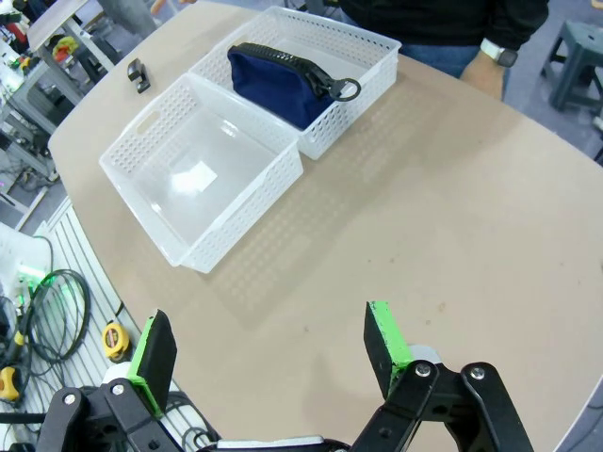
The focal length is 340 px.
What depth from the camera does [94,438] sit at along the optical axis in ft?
0.28

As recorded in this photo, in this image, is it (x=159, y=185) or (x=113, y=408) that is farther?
(x=159, y=185)

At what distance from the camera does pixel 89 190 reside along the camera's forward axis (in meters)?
0.61

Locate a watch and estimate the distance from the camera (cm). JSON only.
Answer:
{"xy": [495, 52], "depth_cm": 43.5}

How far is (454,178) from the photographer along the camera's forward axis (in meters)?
0.40

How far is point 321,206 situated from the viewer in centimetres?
45.4

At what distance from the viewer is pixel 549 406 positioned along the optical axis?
26.3cm

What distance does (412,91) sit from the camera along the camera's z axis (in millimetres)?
476

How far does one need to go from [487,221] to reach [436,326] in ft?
0.47

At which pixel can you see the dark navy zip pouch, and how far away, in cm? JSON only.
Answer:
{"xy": [284, 84], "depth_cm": 47.8}

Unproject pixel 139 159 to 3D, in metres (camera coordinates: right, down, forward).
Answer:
(-0.275, -0.136, 0.554)

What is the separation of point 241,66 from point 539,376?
60.2 centimetres

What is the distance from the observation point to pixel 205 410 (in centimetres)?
38.2

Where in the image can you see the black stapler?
[138,74]

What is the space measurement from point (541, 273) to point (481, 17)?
0.38 m

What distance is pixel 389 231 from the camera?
41.0 centimetres

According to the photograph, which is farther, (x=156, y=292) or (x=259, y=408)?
(x=156, y=292)

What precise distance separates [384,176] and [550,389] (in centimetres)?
33.6

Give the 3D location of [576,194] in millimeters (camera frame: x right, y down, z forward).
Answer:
(360, -54, 334)

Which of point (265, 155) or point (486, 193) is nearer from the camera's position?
point (486, 193)
